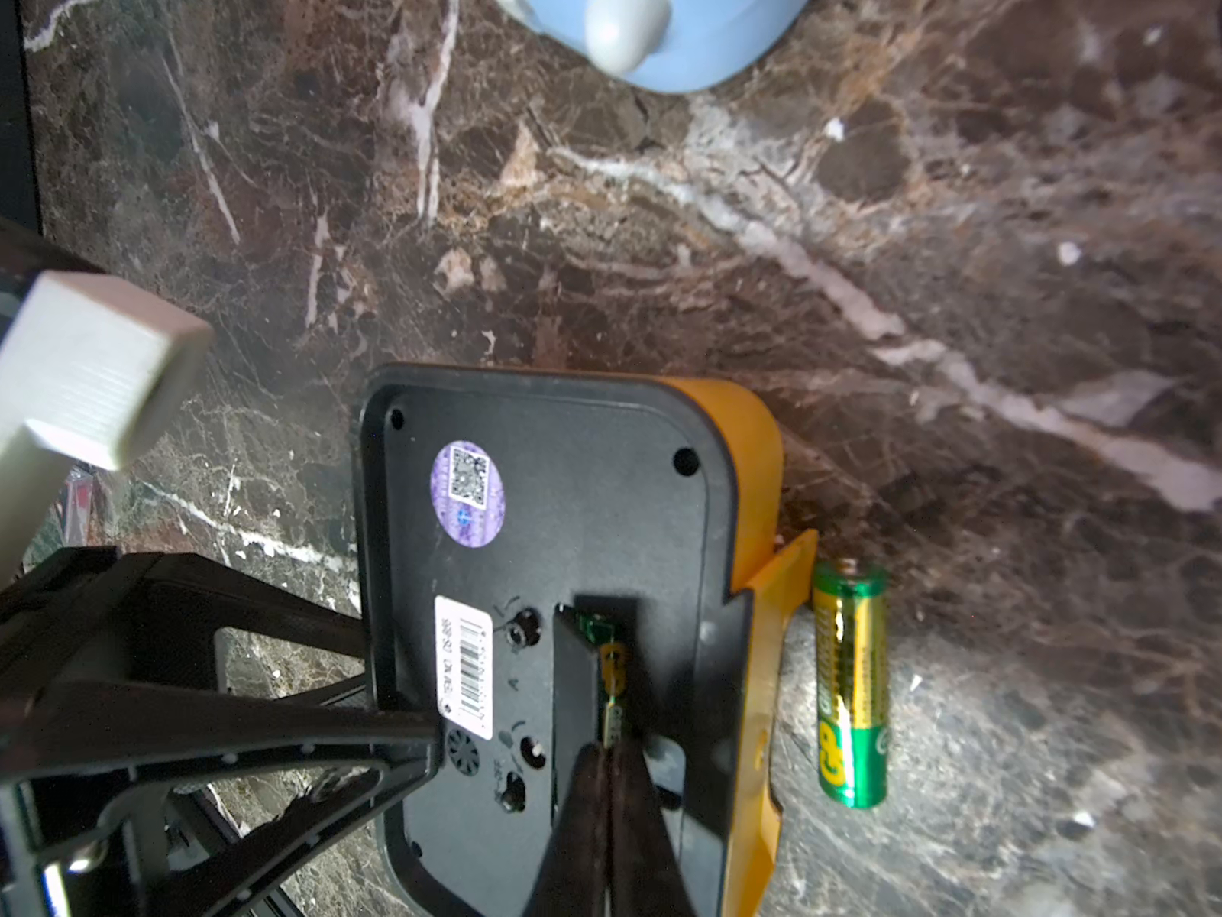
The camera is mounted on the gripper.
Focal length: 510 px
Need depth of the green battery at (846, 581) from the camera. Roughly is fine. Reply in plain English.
Seen from the camera, the green battery at (846, 581) lies at a depth of 10 cm.
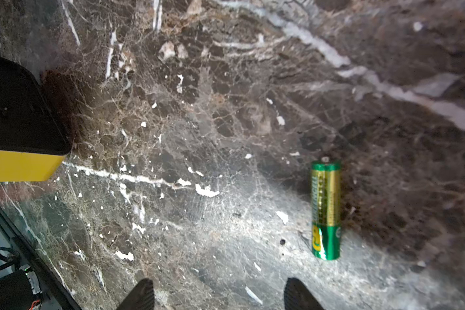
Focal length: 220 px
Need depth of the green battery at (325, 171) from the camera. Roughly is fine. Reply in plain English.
Seen from the camera, the green battery at (325, 171) lies at a depth of 11 cm.
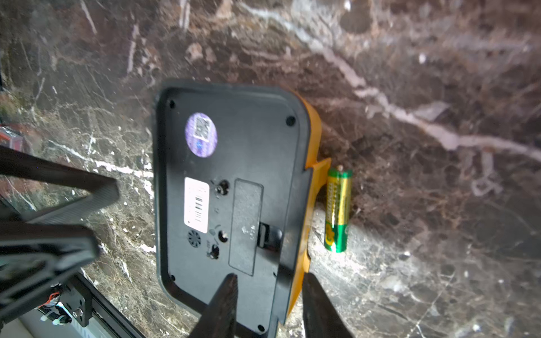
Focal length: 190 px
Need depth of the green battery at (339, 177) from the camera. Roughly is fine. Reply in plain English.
Seen from the camera, the green battery at (339, 177) lies at a depth of 11 cm.
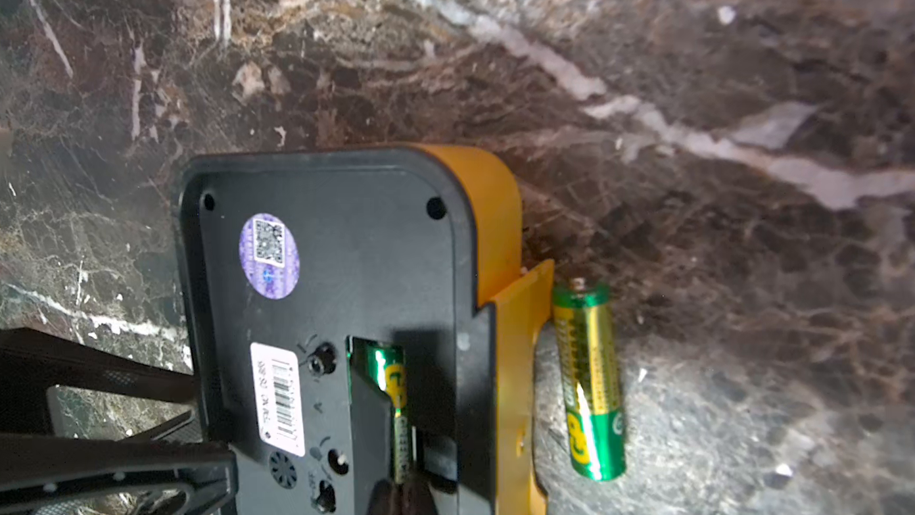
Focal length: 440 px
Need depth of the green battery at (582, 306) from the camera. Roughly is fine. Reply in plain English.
Seen from the camera, the green battery at (582, 306) lies at a depth of 11 cm.
